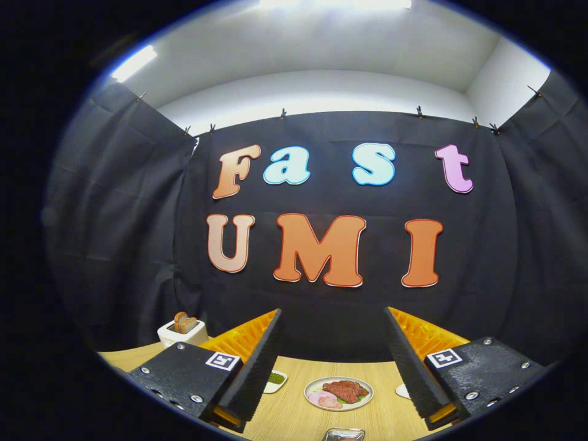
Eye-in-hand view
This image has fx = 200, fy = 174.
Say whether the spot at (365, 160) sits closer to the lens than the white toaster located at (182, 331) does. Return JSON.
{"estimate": false}

